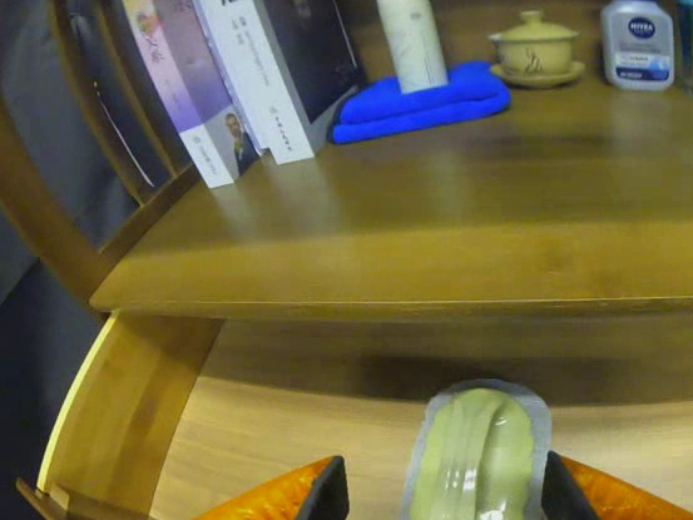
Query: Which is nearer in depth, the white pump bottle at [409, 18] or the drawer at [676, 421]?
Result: drawer
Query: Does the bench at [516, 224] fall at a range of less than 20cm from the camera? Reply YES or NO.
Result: YES
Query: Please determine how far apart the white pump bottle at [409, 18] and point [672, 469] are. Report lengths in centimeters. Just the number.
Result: 39.9
